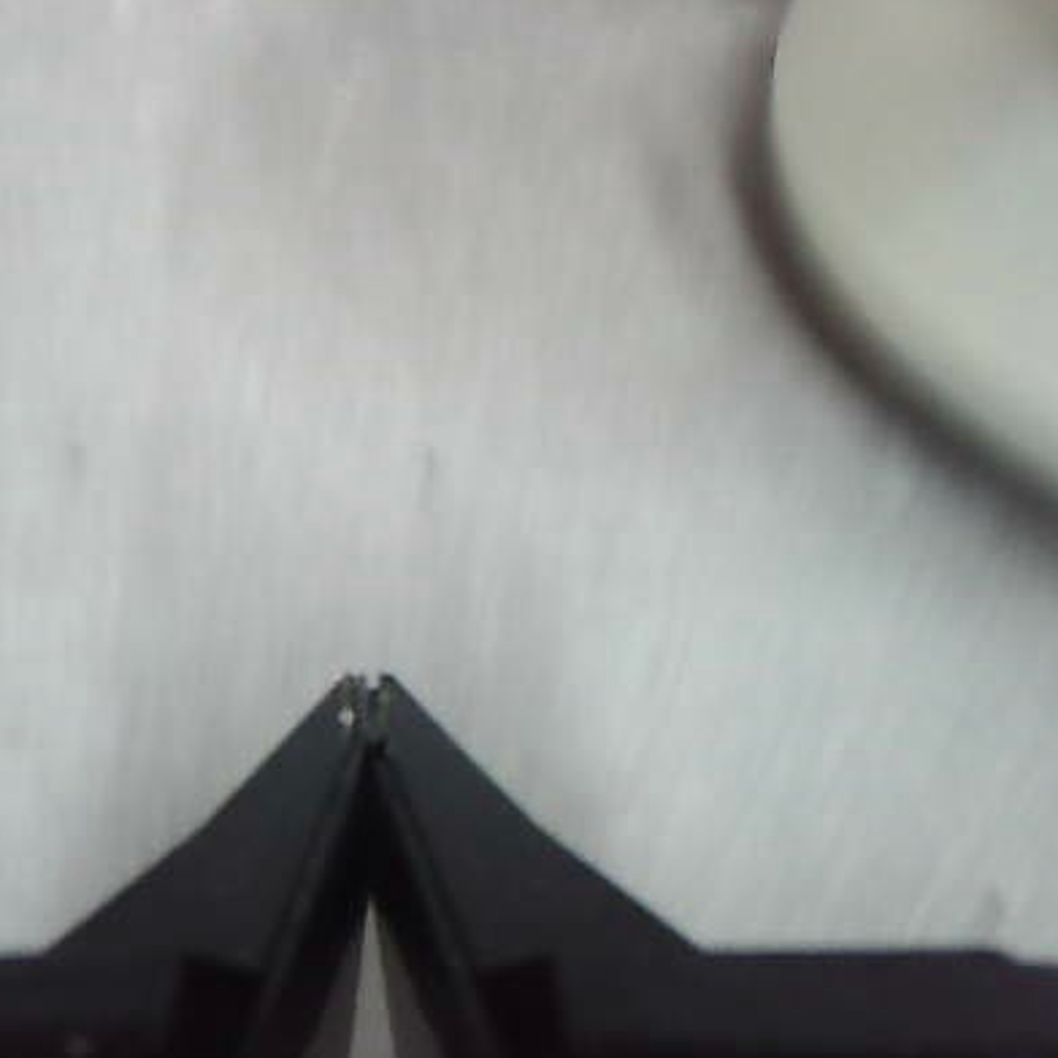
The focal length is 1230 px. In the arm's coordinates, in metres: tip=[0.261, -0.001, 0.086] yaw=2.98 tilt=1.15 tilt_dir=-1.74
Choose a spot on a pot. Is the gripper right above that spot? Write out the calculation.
Pot: pixel (997, 174)
Where the gripper would land: (358, 1002)
Gap right in the picture ≈ 0.106 m
Gap up in the picture ≈ 0.105 m
Picture right, in the arm's axes = (cos(yaw), sin(yaw)) = (cos(2.98), sin(2.98)) = (-0.987, 0.161)
Picture up, in the arm's axes = (-sin(yaw), cos(yaw)) = (-0.161, -0.987)
Move = gap right * picture right + gap up * picture up = 0.106 * (-0.987, 0.161) + 0.105 * (-0.161, -0.987) = (-0.122, -0.087) m
New position = tip + move = (0.261, -0.001) + (-0.122, -0.087) = (0.139, -0.088) m
Distance to move = sqrt((-0.122)^2 + (-0.087)^2) = 0.150 m
Lined up (within 0.02 m)? 0.150 >= 0.02, so no
